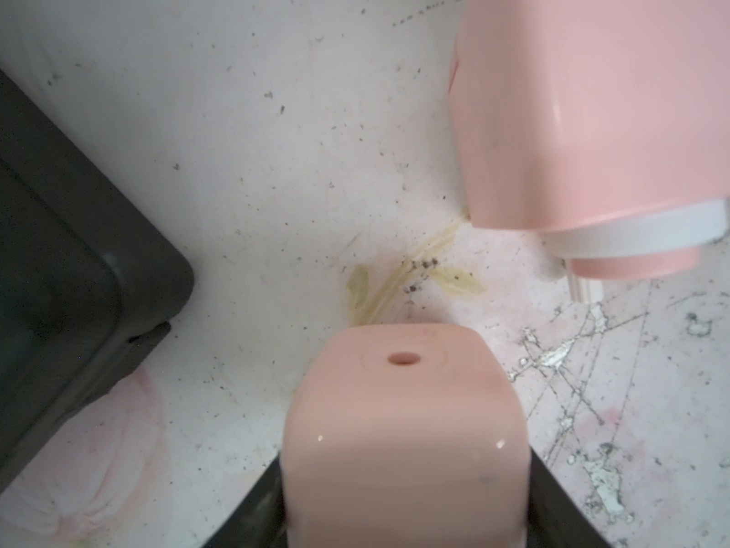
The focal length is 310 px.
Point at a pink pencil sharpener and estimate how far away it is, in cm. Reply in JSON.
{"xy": [401, 427], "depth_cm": 6.0}
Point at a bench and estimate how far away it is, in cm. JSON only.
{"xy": [306, 119], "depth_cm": 12.9}
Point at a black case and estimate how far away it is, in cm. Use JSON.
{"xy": [45, 238], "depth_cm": 8.2}
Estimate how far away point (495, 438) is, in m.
0.06
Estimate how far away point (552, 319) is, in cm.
13.7
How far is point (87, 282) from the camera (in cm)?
8.5
